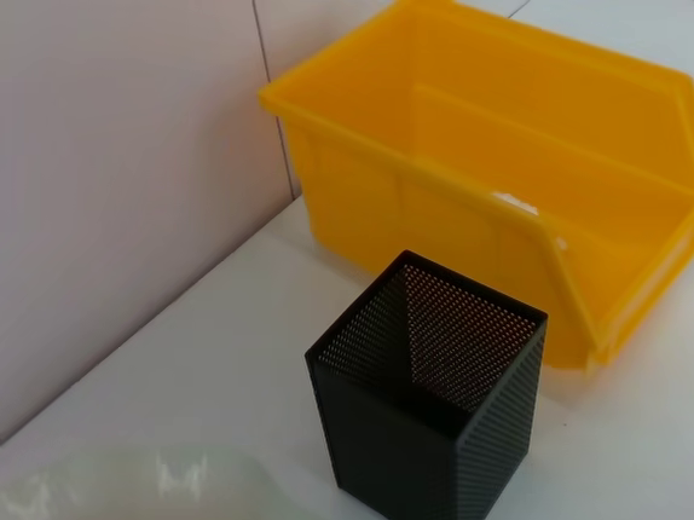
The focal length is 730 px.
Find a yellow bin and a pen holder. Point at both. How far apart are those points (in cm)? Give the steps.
Yellow bin: at (520, 159), depth ≈ 47.3 cm
Pen holder: at (429, 392), depth ≈ 39.5 cm
Difference across the image ≈ 15.3 cm
Depth difference = 47.3 − 39.5 = 7.8 cm
Total distance = √(difference across the image² + depth difference²) = √(15.3² + 7.8²) = 17.2 cm
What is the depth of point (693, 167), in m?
0.40
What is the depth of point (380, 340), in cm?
34.2
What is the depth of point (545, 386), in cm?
40.3
